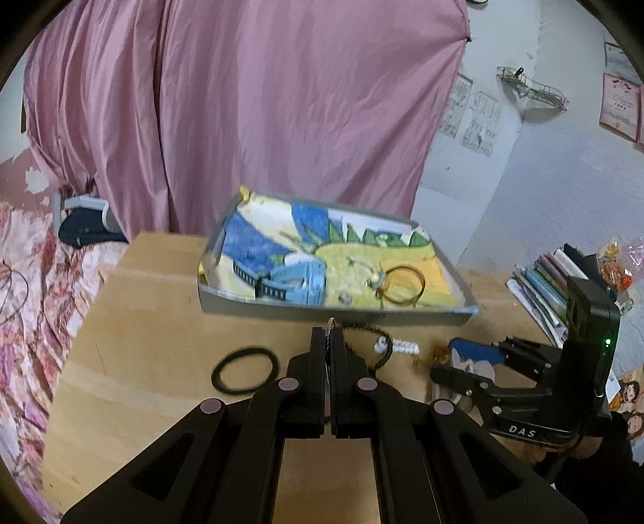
The surface at (388,235) — depth?
I'd estimate 45.0 cm.
What is the depth value of the surface at (173,183)?
I'd estimate 66.0 cm.
What is the distance between the surface at (388,235) and the surface at (517,302), measured point to point?
Around 32.5 cm.
In this picture, how far from the camera is the surface at (345,415)?
The camera is 6.6 cm from the surface at (345,415).
Along the viewing direction, how far away is the surface at (381,81)?
It's roughly 63.4 cm from the lens.
Quick one: depth of the surface at (500,161)?
Its depth is about 88.0 cm.
From where this photo was taken, how far away is the surface at (517,302)?
40.5 cm.
Let me know the depth of the surface at (130,394).
Approximately 14.2 cm.
